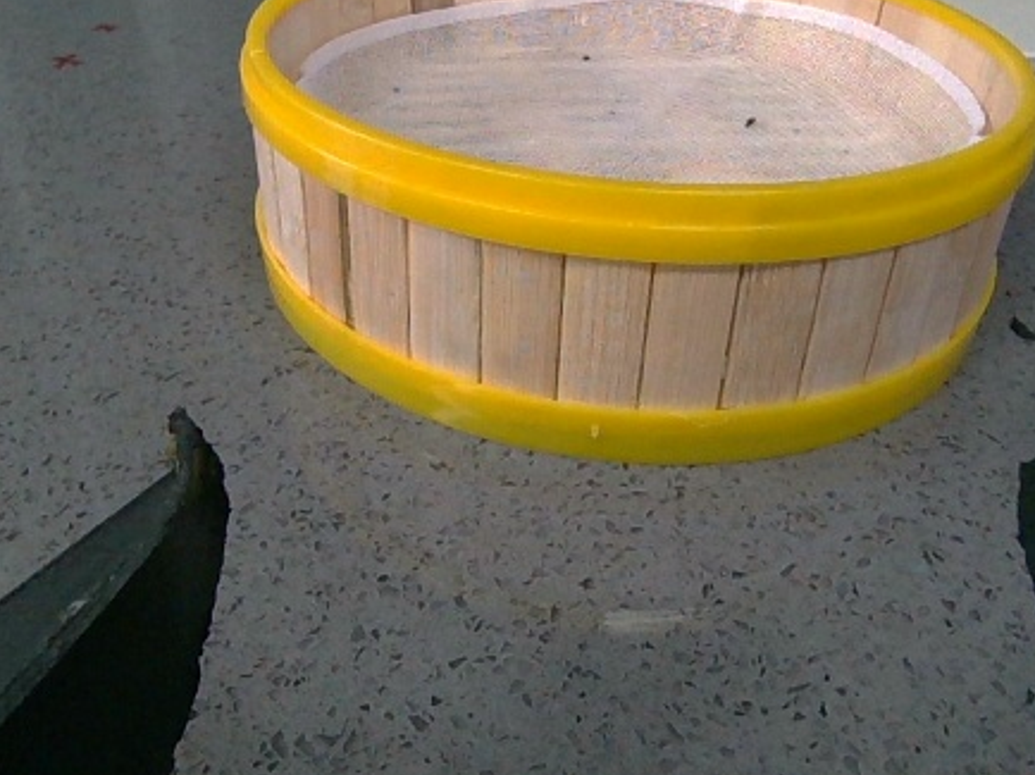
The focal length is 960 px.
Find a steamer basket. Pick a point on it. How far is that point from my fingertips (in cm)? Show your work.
Where the fingertips would meet: pixel (611, 491), depth ≈ 10.2 cm
Steamer basket: pixel (649, 323), depth ≈ 19.4 cm
Forward = object depth - fingertip depth = 19.4 - 10.2 = 9.2 cm
Right of the fingertips ≈ 1.6 cm
Down from the fingertips ≈ -1.5 cm
Straight-line distance = √(forward² + right² + down²) = √(9.2² + 1.6² + (-1.5)²) = 9.5 cm
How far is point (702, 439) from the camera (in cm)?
20.9
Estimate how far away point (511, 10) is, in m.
0.361
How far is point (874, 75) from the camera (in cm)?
32.4
